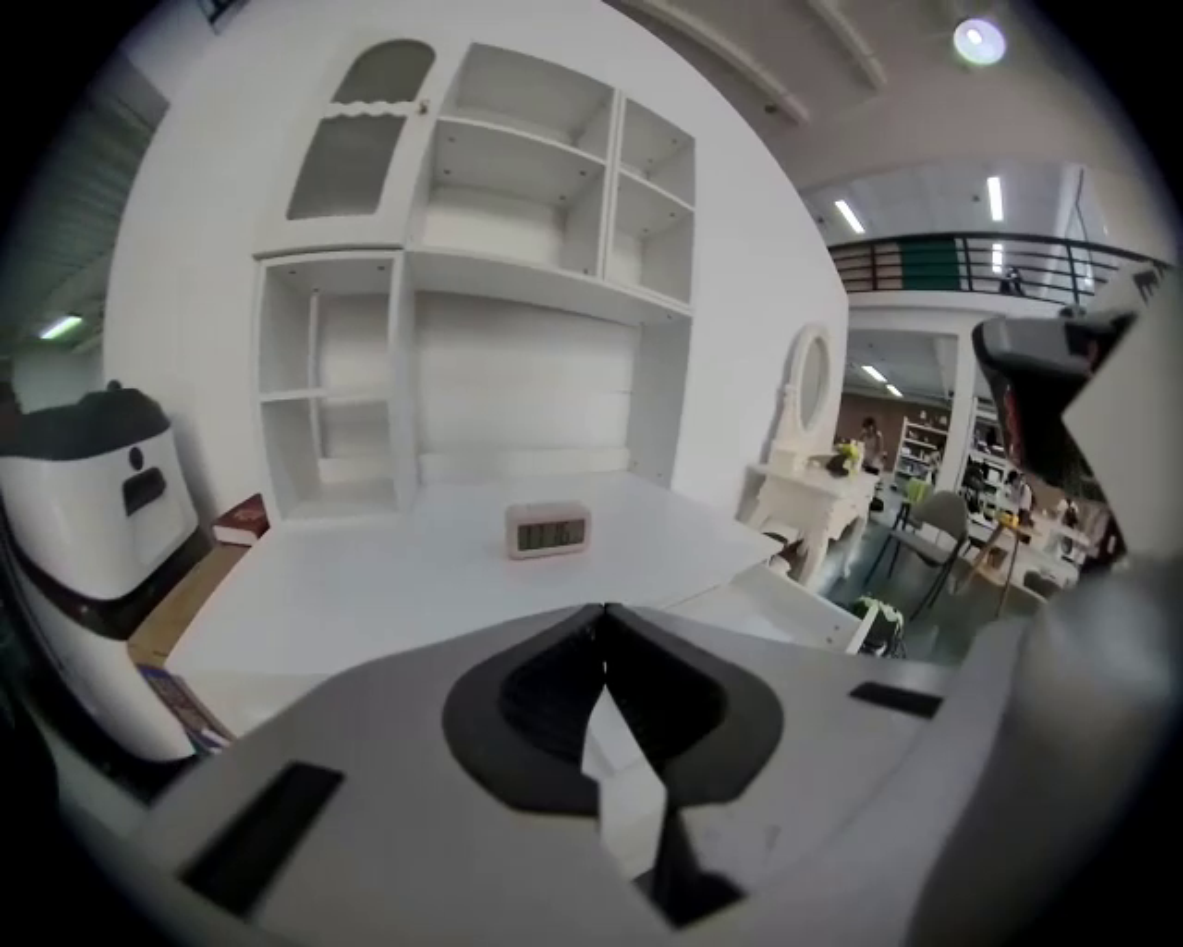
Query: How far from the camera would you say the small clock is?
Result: 41.8cm
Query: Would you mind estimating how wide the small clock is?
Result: 8.2cm
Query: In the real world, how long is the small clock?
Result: 12.9cm
